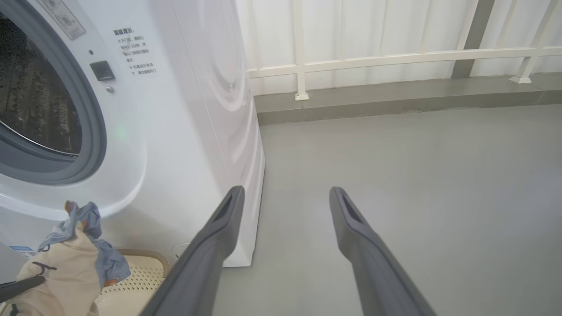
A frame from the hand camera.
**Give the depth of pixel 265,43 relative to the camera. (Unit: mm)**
~996 millimeters.

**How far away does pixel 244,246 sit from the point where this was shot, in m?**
~0.450 meters.

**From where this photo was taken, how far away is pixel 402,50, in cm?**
~99.9 centimeters.

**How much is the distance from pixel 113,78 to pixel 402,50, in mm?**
~1149 millimeters.

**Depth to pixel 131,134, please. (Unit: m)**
~0.299 meters.

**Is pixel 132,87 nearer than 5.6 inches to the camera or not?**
No.

